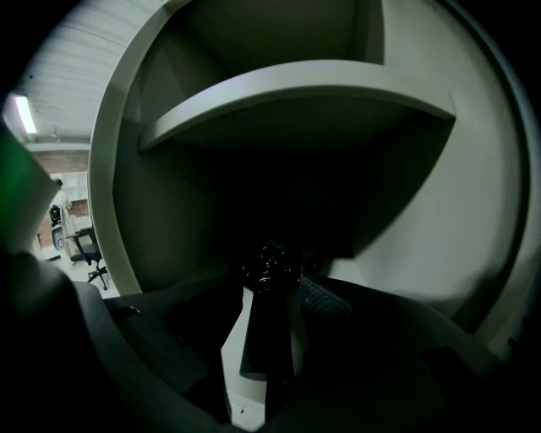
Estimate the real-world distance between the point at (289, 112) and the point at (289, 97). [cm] 2.3cm
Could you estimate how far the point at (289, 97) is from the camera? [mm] 63mm
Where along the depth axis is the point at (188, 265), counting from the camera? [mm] 179mm
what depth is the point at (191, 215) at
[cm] 17.7cm
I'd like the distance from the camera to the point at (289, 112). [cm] 8.4cm
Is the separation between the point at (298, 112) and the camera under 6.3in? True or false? true
